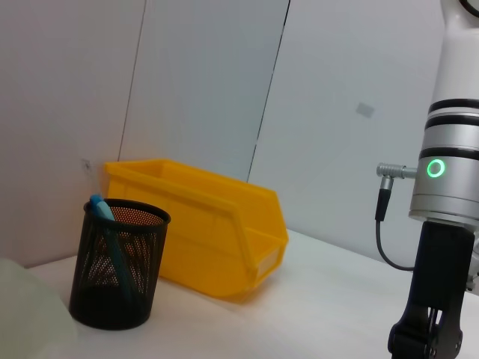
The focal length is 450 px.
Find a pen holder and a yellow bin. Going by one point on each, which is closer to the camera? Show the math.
Pen holder: pixel (116, 262), depth ≈ 41.3 cm
Yellow bin: pixel (203, 225), depth ≈ 51.9 cm
Depths: 41.3 < 51.9
Answer: pen holder
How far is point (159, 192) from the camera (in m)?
0.534
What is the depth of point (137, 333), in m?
0.429
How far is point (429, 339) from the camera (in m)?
0.329
